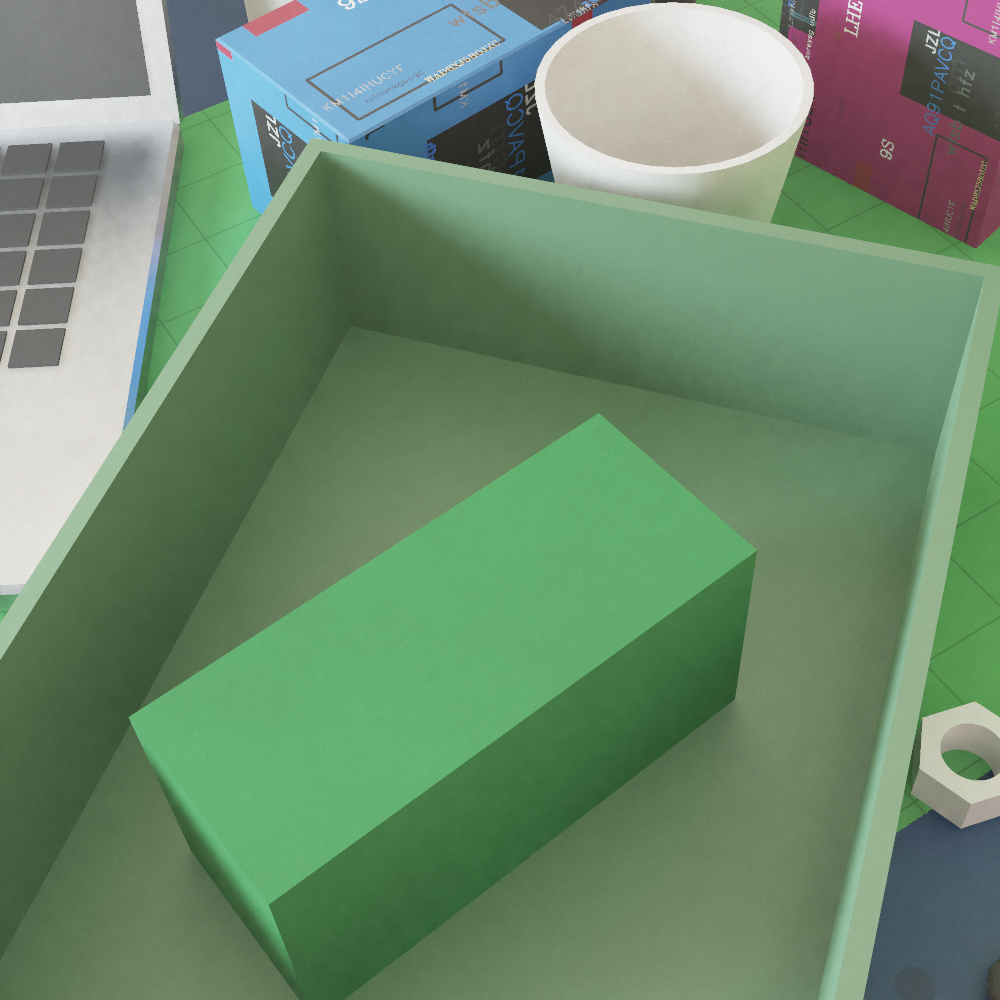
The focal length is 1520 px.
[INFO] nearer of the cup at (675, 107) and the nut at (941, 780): The nut.
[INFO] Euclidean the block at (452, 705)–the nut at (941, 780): 0.131 m.
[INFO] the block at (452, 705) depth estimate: 0.331 m.
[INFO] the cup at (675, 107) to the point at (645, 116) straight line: 0.010 m.
